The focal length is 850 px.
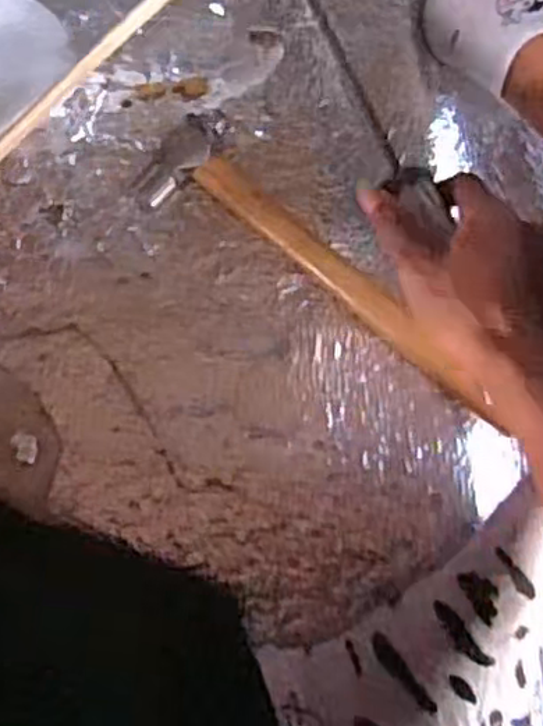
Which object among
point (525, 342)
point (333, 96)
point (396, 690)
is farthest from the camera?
point (333, 96)

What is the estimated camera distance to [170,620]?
52.0 centimetres

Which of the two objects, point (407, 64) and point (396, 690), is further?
point (407, 64)

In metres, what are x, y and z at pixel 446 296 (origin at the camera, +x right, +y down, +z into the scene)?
(0.085, -0.035, 0.441)

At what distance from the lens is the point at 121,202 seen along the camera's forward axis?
0.526 metres

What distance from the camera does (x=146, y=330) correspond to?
0.528 meters

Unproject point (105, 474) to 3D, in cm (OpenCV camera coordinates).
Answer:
(-10.1, 6.5, 52.4)

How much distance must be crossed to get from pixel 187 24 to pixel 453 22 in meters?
0.171

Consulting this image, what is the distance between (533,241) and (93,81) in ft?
0.893

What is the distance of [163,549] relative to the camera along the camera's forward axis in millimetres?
526

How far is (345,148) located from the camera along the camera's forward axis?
0.546 m

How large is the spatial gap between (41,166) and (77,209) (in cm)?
3.7

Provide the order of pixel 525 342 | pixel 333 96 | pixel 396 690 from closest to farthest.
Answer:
pixel 525 342 < pixel 396 690 < pixel 333 96

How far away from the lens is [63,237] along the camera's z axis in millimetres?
521

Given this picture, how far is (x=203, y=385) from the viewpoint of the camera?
0.533m

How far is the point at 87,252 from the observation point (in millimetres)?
523

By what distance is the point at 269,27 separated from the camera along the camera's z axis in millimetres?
536

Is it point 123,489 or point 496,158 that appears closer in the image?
point 123,489

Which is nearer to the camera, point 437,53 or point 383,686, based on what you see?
point 383,686

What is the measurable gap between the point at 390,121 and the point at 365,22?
7.1 centimetres

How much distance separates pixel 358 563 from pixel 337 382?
0.103m

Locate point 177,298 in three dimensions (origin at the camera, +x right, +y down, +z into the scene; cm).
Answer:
(-5.8, -4.0, 52.9)

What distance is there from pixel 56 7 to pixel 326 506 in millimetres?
356
